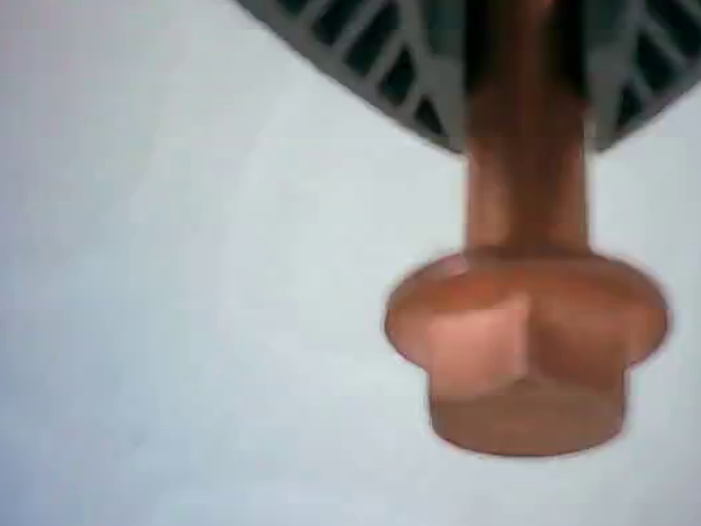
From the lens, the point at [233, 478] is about 23.9 cm away.
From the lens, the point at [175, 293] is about 23.0 cm away.
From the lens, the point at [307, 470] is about 24.0 cm away.
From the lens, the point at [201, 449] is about 23.7 cm away.
